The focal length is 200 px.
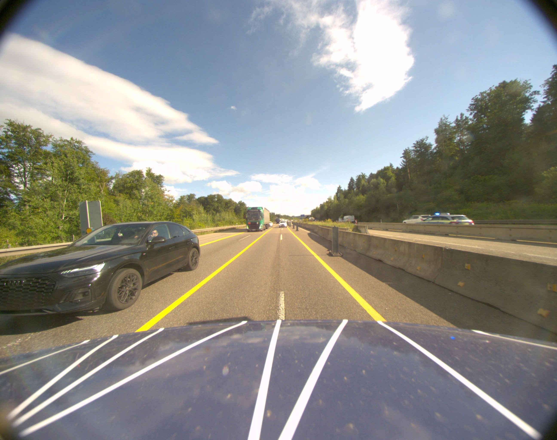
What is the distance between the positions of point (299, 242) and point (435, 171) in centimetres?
8347

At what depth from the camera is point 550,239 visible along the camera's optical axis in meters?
8.57

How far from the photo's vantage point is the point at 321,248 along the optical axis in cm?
1121

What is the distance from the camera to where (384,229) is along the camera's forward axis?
2252 centimetres

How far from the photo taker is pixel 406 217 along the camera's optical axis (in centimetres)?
4334

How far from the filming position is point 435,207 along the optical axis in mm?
40223

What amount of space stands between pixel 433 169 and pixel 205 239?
86.8 meters

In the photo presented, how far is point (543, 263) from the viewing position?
589 cm

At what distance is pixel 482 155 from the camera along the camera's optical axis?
5108cm

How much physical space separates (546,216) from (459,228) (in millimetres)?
20260

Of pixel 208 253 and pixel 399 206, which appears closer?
pixel 208 253

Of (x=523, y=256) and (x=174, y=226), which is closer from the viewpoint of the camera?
(x=523, y=256)

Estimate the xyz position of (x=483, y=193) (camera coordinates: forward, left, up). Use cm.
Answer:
(3578, -3734, 516)

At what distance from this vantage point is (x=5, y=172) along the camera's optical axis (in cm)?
3760

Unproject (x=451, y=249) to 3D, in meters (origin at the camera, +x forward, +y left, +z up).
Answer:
(8.52, -7.48, -1.20)

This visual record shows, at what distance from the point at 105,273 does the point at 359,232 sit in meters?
16.3

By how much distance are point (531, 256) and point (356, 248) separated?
18.6 ft

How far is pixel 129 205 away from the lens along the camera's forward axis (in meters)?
29.8

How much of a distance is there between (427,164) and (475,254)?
8893 centimetres

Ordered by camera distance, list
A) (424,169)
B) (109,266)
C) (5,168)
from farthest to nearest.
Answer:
(424,169) > (5,168) > (109,266)

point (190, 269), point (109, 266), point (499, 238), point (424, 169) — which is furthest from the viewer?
point (424, 169)

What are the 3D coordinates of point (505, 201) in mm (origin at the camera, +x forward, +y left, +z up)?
(31059, -35896, 3275)

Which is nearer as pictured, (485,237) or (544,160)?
(485,237)
